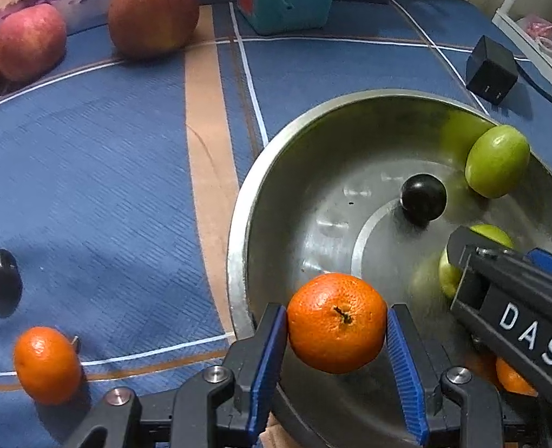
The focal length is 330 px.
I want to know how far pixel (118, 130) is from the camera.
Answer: 199 millimetres
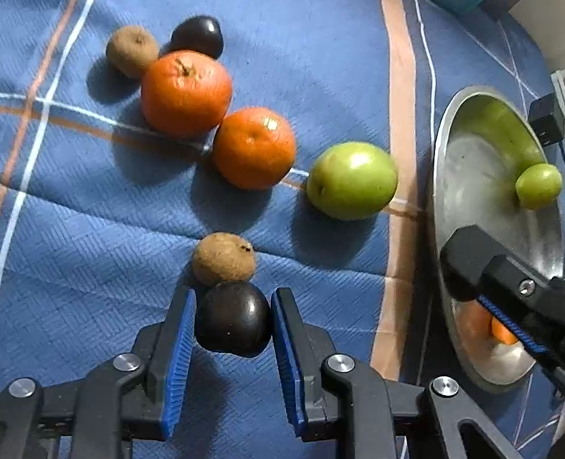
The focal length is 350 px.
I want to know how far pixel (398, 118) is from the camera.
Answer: 220 millimetres
